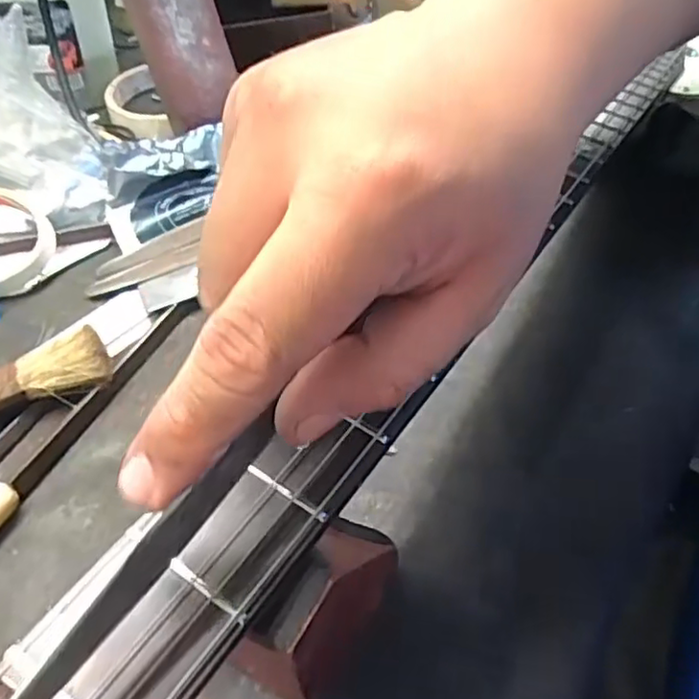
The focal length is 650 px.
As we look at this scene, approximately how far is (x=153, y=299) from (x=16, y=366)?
0.078m

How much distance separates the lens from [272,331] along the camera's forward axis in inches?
5.50

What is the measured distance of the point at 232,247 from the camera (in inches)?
6.26

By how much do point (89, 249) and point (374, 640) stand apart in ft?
0.927

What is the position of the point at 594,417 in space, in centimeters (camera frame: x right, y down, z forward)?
(12.8, 3.5, 34.2)

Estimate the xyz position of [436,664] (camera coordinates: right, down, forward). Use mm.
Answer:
(34, 123, 265)

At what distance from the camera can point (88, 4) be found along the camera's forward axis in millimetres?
449

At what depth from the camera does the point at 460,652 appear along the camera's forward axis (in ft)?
0.874

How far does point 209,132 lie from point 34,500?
10.04 inches

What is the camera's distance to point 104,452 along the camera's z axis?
1.058 feet

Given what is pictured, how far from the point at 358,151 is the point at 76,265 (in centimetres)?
31.1

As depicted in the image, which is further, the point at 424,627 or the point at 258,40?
the point at 258,40

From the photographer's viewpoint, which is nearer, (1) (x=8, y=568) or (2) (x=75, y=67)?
(1) (x=8, y=568)

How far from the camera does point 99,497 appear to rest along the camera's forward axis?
1.009 feet

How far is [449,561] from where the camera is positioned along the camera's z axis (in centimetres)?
28.8

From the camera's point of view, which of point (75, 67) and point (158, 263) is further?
point (75, 67)

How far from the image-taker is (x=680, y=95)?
0.393m

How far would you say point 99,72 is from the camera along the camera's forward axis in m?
0.482

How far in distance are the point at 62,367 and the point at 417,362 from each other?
0.217 m

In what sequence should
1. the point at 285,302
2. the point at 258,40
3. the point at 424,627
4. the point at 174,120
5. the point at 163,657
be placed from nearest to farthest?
1. the point at 285,302
2. the point at 163,657
3. the point at 424,627
4. the point at 174,120
5. the point at 258,40

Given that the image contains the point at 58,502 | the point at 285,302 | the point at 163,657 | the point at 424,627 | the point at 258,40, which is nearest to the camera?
the point at 285,302

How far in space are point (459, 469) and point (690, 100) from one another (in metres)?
0.278

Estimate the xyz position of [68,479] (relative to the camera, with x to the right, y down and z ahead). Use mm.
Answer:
(-132, 60, 312)
